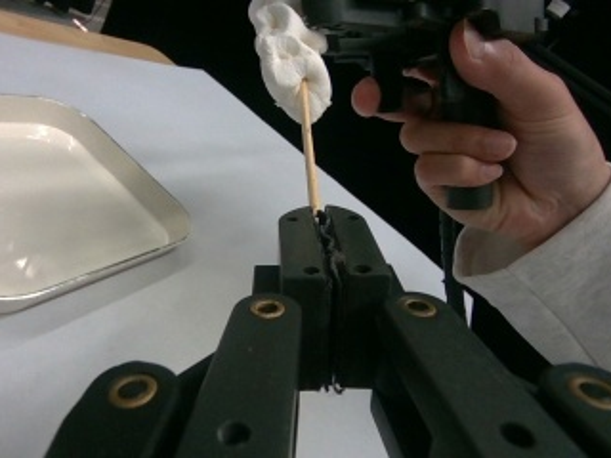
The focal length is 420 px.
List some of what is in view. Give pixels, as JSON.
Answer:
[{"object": "thin wooden skewer", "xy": [310, 144]}, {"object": "shallow white tray", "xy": [111, 260]}]

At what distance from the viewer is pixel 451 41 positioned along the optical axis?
0.603ft

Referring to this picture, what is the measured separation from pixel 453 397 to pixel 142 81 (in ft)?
1.593

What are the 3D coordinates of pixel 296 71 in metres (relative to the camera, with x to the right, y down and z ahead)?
(-0.003, -0.054, 0.143)

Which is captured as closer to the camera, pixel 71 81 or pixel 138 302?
pixel 138 302

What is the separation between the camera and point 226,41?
109.4 cm

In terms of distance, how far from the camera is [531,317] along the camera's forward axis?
263 mm

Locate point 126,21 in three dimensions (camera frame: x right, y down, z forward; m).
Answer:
(-0.570, -0.661, 1.280)

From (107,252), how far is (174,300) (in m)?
0.047

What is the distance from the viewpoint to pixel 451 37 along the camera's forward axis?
0.184m

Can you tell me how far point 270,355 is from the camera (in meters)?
0.061

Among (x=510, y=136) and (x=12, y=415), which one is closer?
(x=12, y=415)

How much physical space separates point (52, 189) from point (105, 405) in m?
0.235

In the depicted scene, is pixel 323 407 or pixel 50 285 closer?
pixel 50 285

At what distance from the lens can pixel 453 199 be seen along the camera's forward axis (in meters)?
0.227

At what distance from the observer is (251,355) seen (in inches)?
2.40

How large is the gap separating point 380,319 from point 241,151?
1.356ft

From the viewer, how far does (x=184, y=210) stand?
27.4cm
